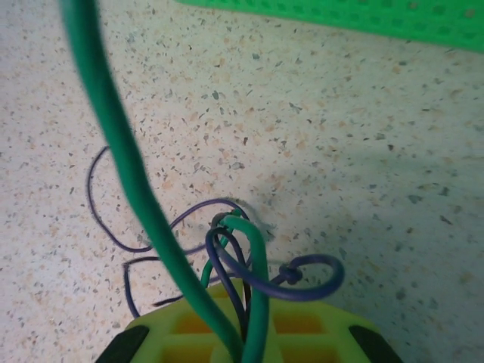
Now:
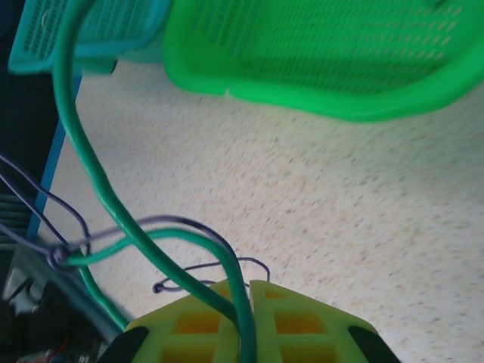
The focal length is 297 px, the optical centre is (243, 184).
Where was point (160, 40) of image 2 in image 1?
out of view
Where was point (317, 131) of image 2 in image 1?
[306, 82]
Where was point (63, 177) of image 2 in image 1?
out of view
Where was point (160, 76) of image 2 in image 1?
out of view
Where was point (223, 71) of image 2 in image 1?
out of view
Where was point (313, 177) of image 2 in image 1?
[296, 178]
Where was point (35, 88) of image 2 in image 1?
out of view
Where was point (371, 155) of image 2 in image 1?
[434, 138]
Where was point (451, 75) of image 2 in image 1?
out of view
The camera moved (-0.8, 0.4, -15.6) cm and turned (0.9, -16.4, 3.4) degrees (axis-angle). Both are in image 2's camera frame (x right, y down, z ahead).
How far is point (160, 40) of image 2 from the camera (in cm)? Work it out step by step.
Same point in image 1: out of view, so can't triangulate
Depth by eye: about 28.5 cm
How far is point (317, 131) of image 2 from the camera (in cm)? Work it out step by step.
Same point in image 1: (306, 82)
Lens distortion: small
Corrected for the turn = (306, 82) rotated by (-0.9, 16.4, -3.4) degrees = (396, 70)
Parallax in x = 396 - 317 = 79 px
Pixels from centre = 396 - 243 = 153 px
Depth = (focal length * move right - pixels from centre * move ahead) / parallax = (297 * (-0.8) - 153 * (-15.6)) / 79 = (-237.6 - (-2386.8)) / 79 = 2149.2 / 79 = 27.2 cm
